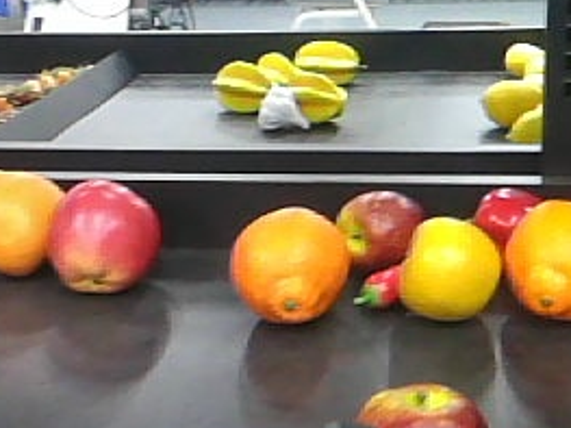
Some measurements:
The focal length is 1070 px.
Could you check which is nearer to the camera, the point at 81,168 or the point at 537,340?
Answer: the point at 537,340
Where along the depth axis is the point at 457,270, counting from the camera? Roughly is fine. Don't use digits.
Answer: eight hundred one millimetres
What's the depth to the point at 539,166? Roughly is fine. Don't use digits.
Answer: one thousand forty-three millimetres
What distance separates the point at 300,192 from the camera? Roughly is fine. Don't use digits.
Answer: nine hundred ninety-four millimetres
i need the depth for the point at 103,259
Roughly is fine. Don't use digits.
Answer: eight hundred ninety-one millimetres
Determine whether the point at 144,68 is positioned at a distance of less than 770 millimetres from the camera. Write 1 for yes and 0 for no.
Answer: 0
